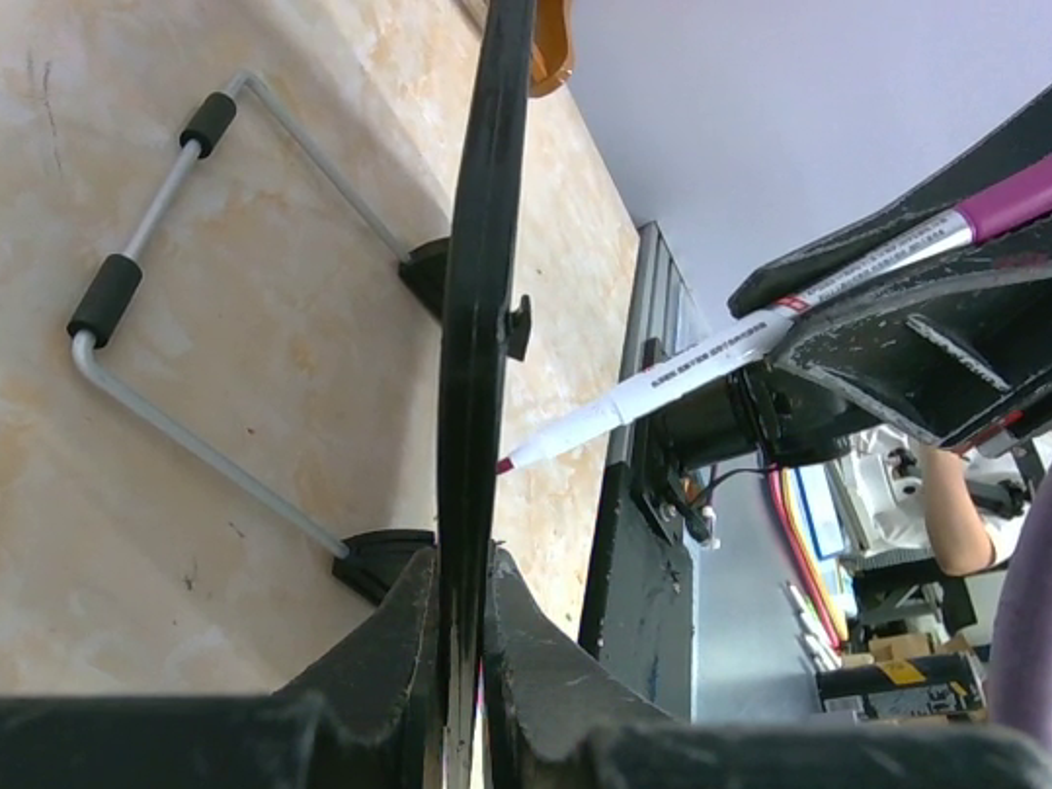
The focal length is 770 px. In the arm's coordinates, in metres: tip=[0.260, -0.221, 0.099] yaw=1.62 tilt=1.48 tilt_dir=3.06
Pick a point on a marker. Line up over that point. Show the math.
Marker: pixel (1039, 190)
Spot straight below the gripper: (183, 651)
Offset right in the image ≈ 0.071 m
Offset up in the image ≈ 0.091 m
Image right, in the arm's axes = (cos(yaw), sin(yaw)) = (cos(1.62), sin(1.62)) = (-0.049, 0.999)
Image up, in the arm's axes = (-sin(yaw), cos(yaw)) = (-0.999, -0.049)
Move = offset right × image right + offset up × image up = 0.071 × (-0.049, 0.999) + 0.091 × (-0.999, -0.049) = (-0.094, 0.066) m
New position = tip + move = (0.260, -0.221) + (-0.094, 0.066) = (0.166, -0.155) m
Distance to move = √((-0.094)² + 0.066²) = 0.115 m
Lined up before moving (within 0.02 m)? 0.115 ≥ 0.02, so no
